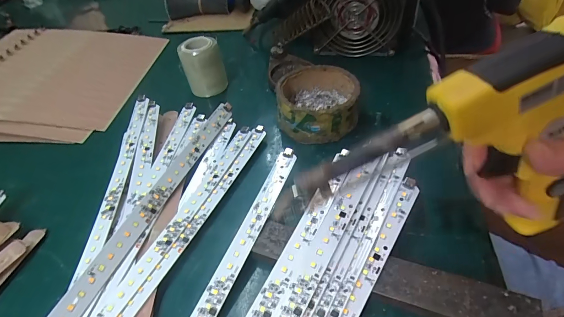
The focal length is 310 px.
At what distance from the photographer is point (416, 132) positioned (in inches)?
6.75

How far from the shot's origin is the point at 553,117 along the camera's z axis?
6.75 inches

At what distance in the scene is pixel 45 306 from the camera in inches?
9.46

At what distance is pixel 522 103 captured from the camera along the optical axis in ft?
0.53

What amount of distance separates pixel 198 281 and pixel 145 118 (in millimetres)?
196

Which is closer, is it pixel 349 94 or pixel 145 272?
pixel 145 272

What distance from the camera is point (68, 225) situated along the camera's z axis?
0.29 metres

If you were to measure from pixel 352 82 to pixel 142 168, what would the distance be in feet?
0.76

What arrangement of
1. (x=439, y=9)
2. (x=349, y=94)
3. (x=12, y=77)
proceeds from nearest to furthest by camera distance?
(x=349, y=94), (x=12, y=77), (x=439, y=9)

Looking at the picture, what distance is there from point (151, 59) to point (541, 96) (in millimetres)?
455

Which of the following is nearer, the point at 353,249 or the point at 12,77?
the point at 353,249

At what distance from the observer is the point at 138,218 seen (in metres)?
0.27

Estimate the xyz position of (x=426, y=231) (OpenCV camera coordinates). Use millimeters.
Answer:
(118, 60, 258)

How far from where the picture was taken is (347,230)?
0.24m

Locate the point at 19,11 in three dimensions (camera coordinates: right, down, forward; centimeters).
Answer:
(-58.5, -32.7, 70.2)

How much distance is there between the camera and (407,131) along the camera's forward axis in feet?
0.56

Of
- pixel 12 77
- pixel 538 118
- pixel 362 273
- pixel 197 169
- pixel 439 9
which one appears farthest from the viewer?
pixel 439 9

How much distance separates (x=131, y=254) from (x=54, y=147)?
206mm

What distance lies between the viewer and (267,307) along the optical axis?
0.707 feet

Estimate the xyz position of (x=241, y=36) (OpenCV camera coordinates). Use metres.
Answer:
(-0.065, -0.195, 0.503)

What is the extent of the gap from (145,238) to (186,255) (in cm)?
3.9

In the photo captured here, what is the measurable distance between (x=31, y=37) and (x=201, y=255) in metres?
0.50

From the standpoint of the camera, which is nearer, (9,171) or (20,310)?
(20,310)
